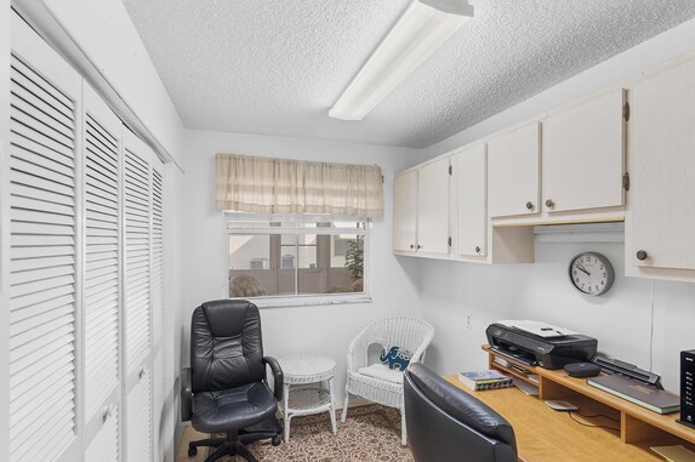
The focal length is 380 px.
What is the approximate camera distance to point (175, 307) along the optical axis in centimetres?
278

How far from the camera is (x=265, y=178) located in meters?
3.31

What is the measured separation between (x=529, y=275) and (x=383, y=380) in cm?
138

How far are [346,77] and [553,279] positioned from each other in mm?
1729

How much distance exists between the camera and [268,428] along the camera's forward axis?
9.91ft

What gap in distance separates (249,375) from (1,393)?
2398 mm

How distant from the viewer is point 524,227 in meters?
2.37

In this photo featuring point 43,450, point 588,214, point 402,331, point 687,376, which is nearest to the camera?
point 43,450

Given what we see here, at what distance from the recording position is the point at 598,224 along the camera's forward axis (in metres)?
1.94

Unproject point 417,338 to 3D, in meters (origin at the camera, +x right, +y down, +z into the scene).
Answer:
(0.64, 0.97, 3.38)

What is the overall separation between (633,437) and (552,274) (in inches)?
37.0

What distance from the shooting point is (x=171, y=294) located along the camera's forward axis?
8.75 feet

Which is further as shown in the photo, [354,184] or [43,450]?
[354,184]

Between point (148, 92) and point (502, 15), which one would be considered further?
point (148, 92)

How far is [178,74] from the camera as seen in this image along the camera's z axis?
2.13m

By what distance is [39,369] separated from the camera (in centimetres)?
95

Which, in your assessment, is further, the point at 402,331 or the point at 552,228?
the point at 402,331

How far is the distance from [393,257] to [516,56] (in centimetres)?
223

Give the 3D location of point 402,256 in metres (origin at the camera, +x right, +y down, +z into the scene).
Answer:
(0.55, 0.25, 3.77)

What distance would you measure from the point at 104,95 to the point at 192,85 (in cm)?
95

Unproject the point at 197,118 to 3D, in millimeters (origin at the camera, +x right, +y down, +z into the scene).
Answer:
(-1150, -867, 2913)

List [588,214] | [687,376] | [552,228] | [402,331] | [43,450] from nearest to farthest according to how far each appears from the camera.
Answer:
[43,450], [687,376], [588,214], [552,228], [402,331]

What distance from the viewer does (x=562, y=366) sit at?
1.93 meters
